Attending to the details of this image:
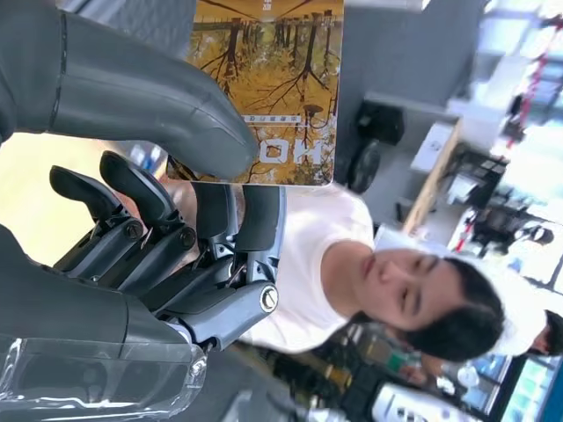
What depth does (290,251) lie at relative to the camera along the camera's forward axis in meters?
0.848

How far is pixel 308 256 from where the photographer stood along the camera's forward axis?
83.4 centimetres

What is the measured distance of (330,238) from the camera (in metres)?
0.837

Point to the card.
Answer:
(274, 79)

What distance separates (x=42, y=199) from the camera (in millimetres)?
455

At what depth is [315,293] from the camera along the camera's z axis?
2.690 ft
